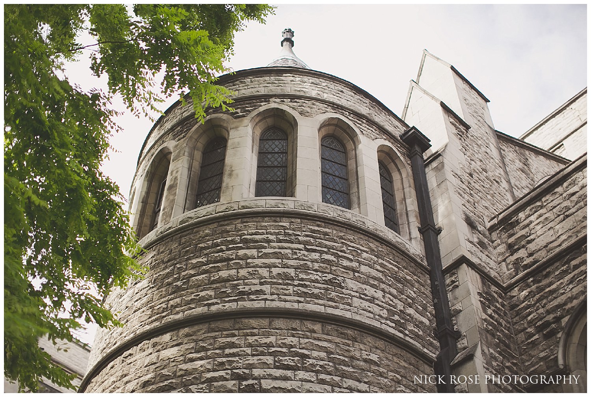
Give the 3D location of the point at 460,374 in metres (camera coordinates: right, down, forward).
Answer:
(2.06, 2.19, 7.34)

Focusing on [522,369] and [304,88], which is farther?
[304,88]

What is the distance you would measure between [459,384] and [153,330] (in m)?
3.79

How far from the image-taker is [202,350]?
661cm

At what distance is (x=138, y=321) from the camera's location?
24.7 ft

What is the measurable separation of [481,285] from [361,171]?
246cm

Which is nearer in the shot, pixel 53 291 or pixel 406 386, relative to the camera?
pixel 53 291

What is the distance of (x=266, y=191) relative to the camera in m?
8.82

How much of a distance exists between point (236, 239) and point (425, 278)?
114 inches

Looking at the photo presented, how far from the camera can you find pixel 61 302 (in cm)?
542

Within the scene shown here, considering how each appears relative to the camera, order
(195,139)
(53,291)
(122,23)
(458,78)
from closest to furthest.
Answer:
(53,291) < (122,23) < (195,139) < (458,78)

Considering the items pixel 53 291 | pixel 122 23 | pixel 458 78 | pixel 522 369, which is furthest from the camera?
pixel 458 78

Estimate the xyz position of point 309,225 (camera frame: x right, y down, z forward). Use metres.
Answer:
(0.20, 0.37, 8.01)

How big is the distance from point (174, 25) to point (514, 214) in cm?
635

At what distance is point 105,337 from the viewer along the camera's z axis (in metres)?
8.16

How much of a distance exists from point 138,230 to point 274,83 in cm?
337

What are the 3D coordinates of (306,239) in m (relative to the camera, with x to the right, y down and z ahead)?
(0.15, 0.54, 7.82)

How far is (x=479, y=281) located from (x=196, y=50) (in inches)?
203

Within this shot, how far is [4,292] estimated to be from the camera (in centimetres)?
418

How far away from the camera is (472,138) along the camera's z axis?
12.3m

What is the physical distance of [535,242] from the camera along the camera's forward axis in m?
9.16

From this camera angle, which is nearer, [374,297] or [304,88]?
[374,297]

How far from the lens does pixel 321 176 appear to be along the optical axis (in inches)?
357
